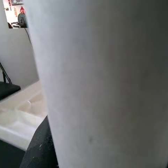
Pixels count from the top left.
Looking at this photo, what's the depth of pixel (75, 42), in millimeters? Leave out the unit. 46
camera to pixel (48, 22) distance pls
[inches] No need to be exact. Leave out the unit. 2
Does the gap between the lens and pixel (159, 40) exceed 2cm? Yep
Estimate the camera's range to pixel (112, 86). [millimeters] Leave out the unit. 49
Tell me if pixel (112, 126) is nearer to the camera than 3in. Yep
